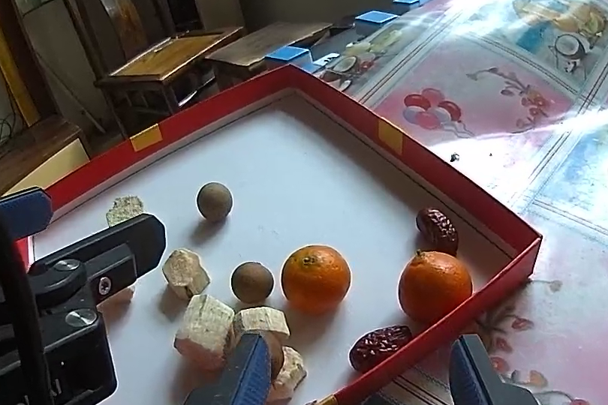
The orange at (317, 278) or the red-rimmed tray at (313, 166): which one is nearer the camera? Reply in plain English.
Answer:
Comparing the orange at (317, 278) and the red-rimmed tray at (313, 166), the smaller distance from the camera belongs to the orange.
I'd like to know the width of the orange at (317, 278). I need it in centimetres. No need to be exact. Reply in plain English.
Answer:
Side to side, the width of the orange at (317, 278) is about 3 centimetres.
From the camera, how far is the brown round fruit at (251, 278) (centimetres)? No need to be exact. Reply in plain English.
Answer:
From the viewpoint of this photo, the brown round fruit at (251, 278) is 23 centimetres away.
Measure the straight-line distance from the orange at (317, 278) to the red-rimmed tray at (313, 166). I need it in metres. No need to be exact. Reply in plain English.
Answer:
A string stretched from the orange at (317, 278) to the red-rimmed tray at (313, 166) would measure 0.12 metres.
